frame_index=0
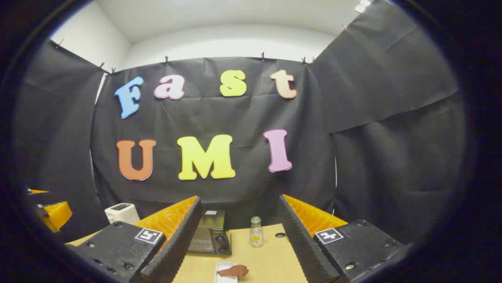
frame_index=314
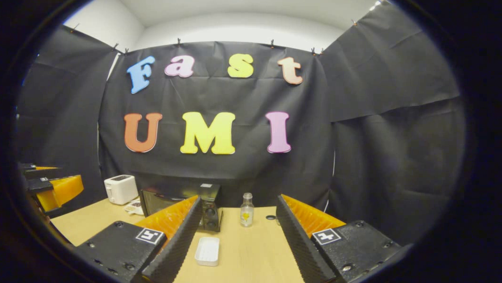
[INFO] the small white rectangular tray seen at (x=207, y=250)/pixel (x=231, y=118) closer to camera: the small white rectangular tray seen at (x=207, y=250)
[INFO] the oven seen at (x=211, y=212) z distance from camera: 510 millimetres
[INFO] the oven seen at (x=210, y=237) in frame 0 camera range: 449 millimetres
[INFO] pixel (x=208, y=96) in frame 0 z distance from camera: 993 millimetres
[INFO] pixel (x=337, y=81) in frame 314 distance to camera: 922 millimetres
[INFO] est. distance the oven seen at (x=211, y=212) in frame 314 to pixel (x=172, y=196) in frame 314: 172 millimetres
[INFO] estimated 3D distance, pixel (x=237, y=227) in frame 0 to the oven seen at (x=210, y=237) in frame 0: 452 millimetres
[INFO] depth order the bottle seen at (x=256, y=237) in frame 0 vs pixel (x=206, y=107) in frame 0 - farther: pixel (x=206, y=107) in frame 0
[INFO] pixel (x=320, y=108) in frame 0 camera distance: 1058 millimetres
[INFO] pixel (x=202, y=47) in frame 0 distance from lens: 1233 millimetres
